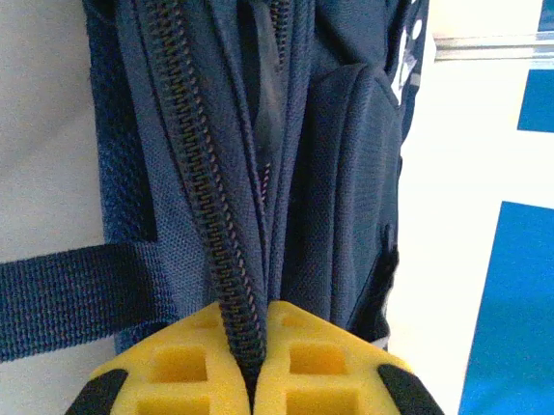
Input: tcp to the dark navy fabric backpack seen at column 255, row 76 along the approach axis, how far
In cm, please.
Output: 1.9
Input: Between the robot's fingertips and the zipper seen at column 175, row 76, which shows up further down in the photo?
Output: the robot's fingertips
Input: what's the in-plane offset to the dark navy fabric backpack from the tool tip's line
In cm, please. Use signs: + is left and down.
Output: 0.0, -5.6
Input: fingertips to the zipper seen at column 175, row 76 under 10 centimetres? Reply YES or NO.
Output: YES
